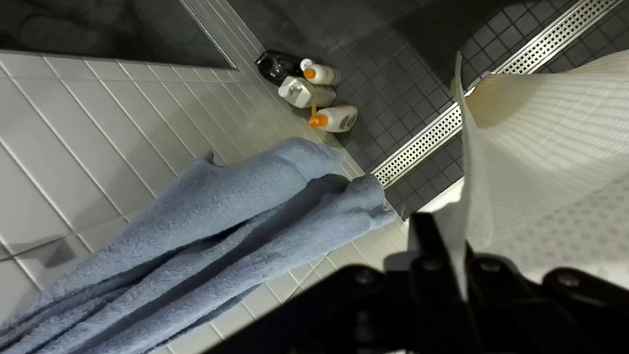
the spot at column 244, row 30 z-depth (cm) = 154
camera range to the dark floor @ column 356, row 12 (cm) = 147
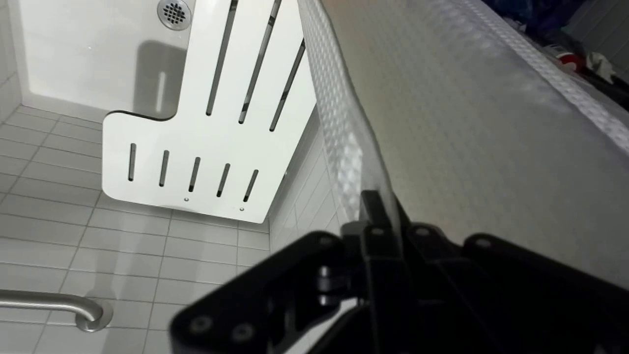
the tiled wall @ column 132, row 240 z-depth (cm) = 116
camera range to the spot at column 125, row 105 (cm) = 153
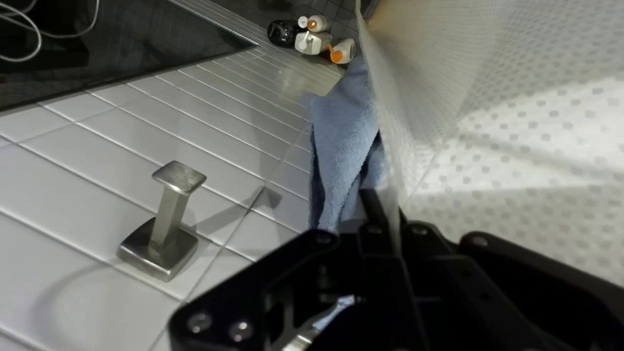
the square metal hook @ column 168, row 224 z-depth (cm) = 29
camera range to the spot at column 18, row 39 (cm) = 138
